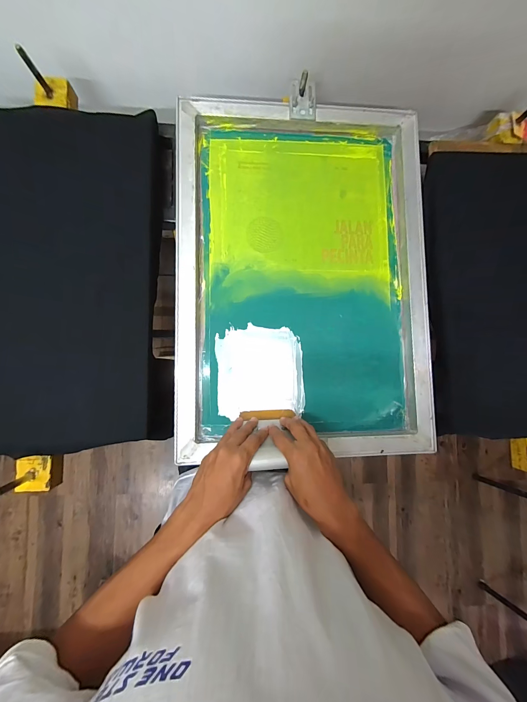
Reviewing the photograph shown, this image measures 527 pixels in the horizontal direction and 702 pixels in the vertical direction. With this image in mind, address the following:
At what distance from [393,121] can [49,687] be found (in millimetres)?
923

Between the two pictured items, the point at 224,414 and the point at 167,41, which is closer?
the point at 224,414

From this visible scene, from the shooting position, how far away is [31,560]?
1.230 meters

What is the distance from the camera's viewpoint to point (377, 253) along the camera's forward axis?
1.788 feet

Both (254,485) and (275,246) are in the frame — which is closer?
(254,485)

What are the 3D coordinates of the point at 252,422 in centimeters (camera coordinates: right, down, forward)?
(-1.7, 11.7, 44.6)

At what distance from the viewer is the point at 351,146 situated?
56.0 cm

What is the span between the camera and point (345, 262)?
0.535 meters

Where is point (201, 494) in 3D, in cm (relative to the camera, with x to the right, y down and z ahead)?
(-7.8, 18.1, 34.4)

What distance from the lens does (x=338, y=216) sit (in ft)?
1.782

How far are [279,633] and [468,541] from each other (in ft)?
5.906

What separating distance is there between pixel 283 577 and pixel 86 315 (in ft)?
1.741

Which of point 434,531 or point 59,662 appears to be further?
point 434,531

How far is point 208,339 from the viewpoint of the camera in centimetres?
50.4

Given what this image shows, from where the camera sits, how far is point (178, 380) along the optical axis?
1.548ft

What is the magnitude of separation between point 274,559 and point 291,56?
3.262 feet

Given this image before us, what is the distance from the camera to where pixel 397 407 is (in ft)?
1.726

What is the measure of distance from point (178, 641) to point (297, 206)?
610 mm

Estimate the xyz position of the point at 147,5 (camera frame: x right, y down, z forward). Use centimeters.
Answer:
(-25.4, -75.8, 60.0)

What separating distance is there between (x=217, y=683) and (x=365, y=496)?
1.414m

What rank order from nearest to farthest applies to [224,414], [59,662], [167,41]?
1. [59,662]
2. [224,414]
3. [167,41]

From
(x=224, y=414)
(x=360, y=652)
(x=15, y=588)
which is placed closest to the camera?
(x=360, y=652)

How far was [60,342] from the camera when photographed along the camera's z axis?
0.504 metres
